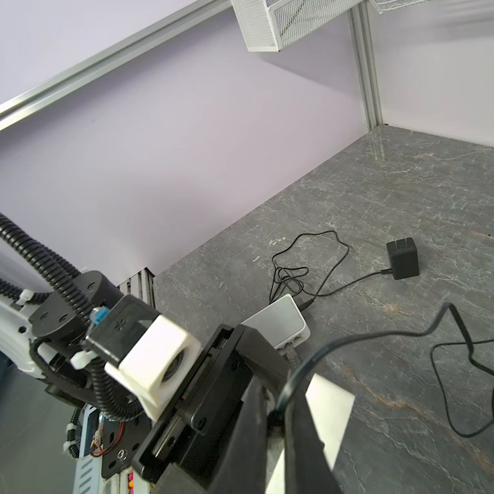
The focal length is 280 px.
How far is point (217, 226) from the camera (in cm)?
74.2
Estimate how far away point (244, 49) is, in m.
0.594
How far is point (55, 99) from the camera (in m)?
0.478
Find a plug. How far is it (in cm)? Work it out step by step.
Position in the image: (404, 261)
Edges: (400, 239), (407, 277)
Span in the image = sqrt((407 - 400)**2 + (277 - 239)**2) = 39 px
Physical span ~ 5.5 cm
Distance from the camera = focal length * physical span / span in the image = 280 * 5.5 / 39 = 39.5 cm
